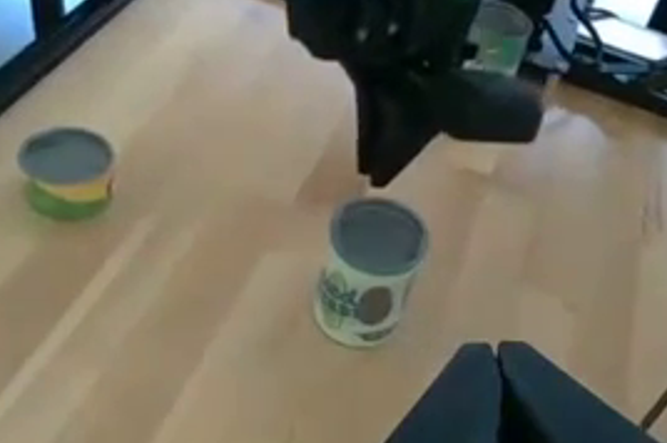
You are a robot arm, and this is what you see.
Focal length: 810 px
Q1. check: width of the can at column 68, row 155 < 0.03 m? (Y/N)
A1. N

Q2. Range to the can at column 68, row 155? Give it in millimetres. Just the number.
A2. 582

